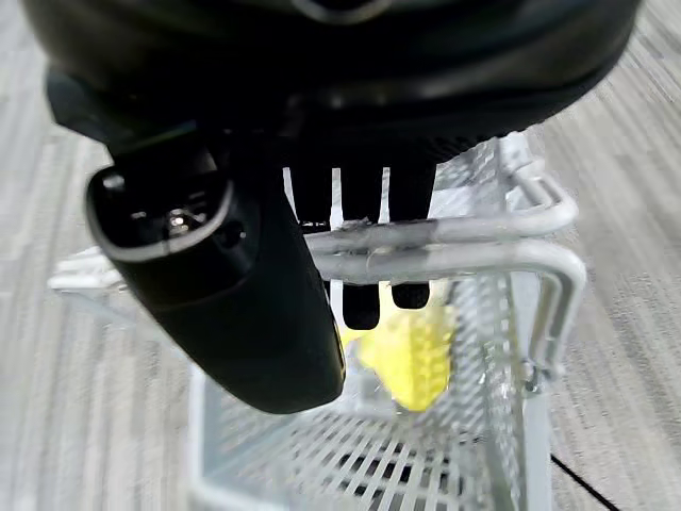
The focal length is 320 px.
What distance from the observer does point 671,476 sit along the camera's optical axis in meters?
0.49

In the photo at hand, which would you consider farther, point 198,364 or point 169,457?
point 169,457

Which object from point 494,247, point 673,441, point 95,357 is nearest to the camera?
point 494,247

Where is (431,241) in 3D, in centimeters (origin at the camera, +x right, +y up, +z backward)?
(2.7, 0.7, -9.5)

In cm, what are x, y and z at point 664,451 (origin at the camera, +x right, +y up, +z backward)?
(53.0, -30.3, -51.1)

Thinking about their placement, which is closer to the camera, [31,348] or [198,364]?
[198,364]

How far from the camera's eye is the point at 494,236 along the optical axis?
0.09 m

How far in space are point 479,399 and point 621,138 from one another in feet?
2.84

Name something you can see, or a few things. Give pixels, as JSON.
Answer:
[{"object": "yellow vegetable", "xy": [410, 358]}]

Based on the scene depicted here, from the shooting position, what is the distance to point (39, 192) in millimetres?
929

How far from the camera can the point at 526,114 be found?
5.5 cm

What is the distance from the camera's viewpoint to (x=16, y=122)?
1.08 meters

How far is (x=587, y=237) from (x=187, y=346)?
0.84 meters

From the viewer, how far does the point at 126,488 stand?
587 millimetres

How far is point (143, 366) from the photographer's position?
0.68 metres

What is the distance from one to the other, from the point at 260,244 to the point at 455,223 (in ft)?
0.20

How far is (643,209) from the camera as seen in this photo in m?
0.70

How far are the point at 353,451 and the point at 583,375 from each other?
514mm
